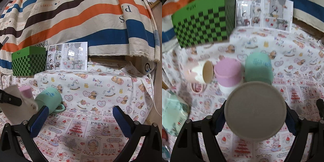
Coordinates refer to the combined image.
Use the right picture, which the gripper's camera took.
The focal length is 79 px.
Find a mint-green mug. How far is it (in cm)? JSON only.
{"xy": [259, 68], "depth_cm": 20.6}
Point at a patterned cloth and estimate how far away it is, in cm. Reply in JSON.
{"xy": [300, 97], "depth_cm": 25.5}
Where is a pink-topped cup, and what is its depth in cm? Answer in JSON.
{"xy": [228, 74], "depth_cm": 15.5}
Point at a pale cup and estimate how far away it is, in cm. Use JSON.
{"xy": [202, 73], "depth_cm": 19.8}
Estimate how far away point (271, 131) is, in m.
0.071
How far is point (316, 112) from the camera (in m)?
0.215
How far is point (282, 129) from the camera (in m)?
0.186
